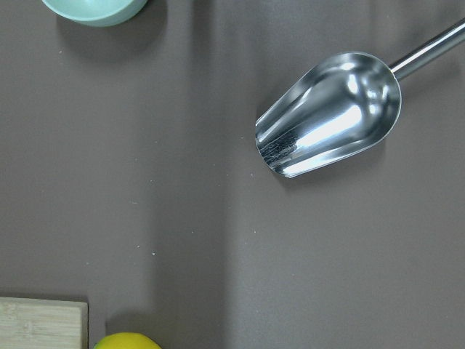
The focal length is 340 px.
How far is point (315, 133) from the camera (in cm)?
34.3
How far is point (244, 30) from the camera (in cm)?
37.8
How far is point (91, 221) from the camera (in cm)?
39.2
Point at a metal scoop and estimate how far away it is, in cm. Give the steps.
Pixel: (341, 108)
Endpoints: (347, 53), (384, 136)
Span in the image = √((384 − 347)² + (136 − 53)²) = 91 px
Real span ≈ 9.1 cm
Depth = focal length × real span / span in the image = 340 × 9.1 / 91 = 34.0 cm
